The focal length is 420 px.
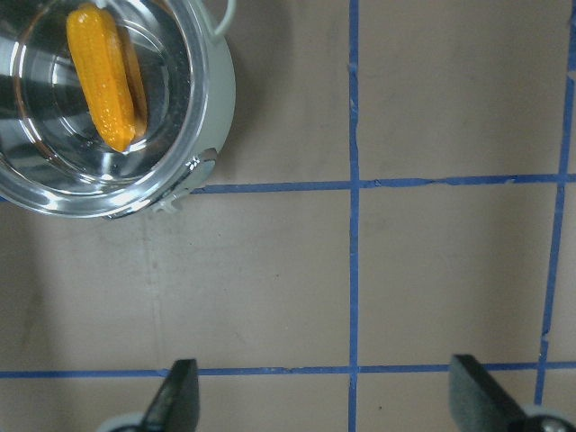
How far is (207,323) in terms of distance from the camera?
0.523 m

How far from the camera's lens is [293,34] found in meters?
0.451

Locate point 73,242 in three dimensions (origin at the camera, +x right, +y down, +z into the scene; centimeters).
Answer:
(-26.8, 3.6, 50.6)

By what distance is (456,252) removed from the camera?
49.5 centimetres

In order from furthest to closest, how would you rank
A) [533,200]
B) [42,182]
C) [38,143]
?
[533,200] → [38,143] → [42,182]

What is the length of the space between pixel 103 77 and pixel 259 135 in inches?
6.62

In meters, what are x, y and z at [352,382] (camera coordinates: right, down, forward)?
(0.075, 0.217, 0.533)

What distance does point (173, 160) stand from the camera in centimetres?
35.5

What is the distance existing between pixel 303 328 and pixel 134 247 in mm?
231

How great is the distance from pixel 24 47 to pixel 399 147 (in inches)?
15.66

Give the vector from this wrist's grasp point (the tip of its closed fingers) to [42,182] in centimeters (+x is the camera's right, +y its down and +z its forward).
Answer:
(-23.9, -8.8, 21.7)

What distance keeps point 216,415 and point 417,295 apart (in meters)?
0.305

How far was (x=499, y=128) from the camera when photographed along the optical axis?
1.521 ft

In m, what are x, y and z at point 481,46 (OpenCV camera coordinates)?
(0.202, -0.179, 0.446)

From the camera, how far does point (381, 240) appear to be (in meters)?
0.495

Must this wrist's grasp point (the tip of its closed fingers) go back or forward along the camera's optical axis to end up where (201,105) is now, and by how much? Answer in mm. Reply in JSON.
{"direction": "forward", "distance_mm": 181}

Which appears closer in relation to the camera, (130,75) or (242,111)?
(130,75)

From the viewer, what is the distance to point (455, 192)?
1.575 feet

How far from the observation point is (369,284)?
506mm

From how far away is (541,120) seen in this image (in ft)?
1.511

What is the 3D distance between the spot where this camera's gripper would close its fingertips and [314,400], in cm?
42.2

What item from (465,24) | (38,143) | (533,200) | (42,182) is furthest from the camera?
(533,200)

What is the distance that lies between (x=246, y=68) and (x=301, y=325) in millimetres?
312

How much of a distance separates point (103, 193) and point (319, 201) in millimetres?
231

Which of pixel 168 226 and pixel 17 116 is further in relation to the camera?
pixel 168 226

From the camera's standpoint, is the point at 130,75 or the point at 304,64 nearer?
the point at 130,75

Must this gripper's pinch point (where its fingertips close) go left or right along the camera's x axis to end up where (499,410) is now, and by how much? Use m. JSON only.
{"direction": "right", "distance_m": 0.044}
